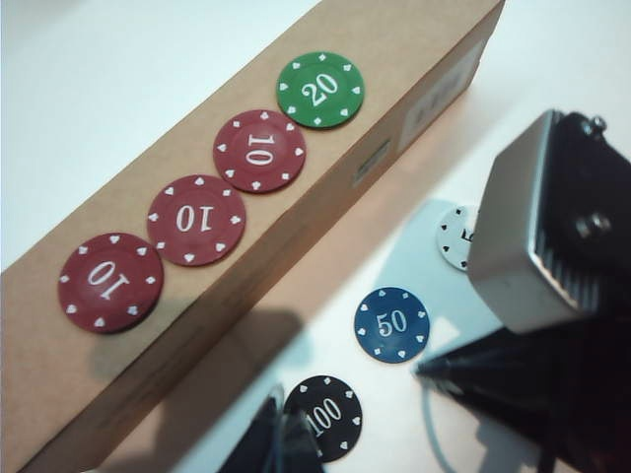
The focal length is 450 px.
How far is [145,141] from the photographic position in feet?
0.868

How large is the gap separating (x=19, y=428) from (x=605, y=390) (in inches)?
7.82

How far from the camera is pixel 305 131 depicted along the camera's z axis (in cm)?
19.1

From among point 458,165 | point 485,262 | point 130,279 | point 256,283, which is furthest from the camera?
point 458,165

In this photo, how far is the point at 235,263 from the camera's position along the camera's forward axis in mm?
174

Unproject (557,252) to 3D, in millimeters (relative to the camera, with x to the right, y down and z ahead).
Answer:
(56, 4, 109)

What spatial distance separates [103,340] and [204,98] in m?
0.165

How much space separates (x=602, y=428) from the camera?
0.457ft

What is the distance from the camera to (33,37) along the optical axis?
288 mm

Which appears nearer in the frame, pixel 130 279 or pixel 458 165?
pixel 130 279

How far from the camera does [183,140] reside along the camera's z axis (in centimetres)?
19.0

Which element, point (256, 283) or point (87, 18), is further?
point (87, 18)

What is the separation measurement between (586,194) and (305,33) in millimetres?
147

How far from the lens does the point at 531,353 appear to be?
0.179 metres

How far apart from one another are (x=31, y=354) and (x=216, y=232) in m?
0.079

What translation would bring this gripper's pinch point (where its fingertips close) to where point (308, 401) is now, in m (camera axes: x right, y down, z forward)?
(0.002, 0.042, 0.124)

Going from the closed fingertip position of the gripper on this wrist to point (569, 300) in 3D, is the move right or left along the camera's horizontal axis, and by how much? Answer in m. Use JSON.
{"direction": "right", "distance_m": 0.067}

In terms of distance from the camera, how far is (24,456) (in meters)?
0.152

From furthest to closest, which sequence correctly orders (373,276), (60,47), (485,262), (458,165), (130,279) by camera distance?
(60,47) → (458,165) → (373,276) → (130,279) → (485,262)

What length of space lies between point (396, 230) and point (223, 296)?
0.347 feet

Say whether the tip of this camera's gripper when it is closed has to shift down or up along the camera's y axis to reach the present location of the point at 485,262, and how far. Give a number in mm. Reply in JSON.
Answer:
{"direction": "up", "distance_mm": 31}

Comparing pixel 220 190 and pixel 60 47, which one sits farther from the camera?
pixel 60 47

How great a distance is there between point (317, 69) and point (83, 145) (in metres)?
0.155

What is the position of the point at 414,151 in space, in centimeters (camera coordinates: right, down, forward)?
(5.3, -5.1, 26.3)

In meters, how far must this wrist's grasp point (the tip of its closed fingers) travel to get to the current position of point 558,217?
0.081

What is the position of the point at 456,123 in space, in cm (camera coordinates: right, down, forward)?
(7.9, -6.8, 26.8)

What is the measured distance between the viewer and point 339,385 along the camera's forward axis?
8.70 inches
